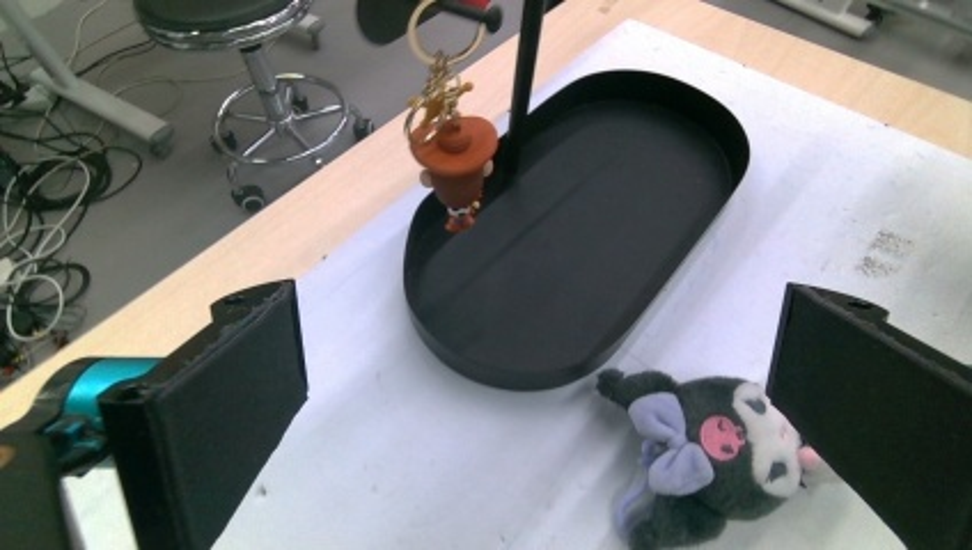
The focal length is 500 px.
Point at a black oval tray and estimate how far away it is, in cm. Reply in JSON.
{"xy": [530, 289], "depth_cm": 32.4}
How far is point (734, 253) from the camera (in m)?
0.344
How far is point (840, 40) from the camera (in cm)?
169.3
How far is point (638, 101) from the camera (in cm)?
42.8
